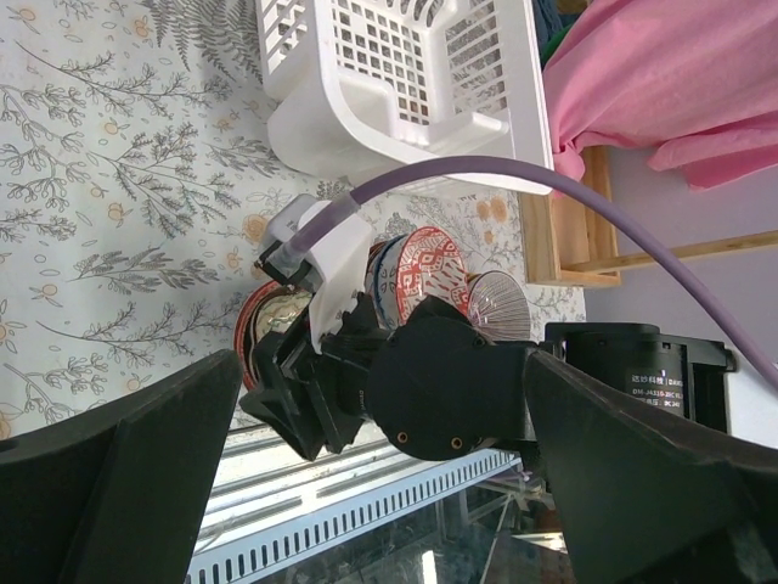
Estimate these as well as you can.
fingertips to the dish rack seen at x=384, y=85: 349 mm
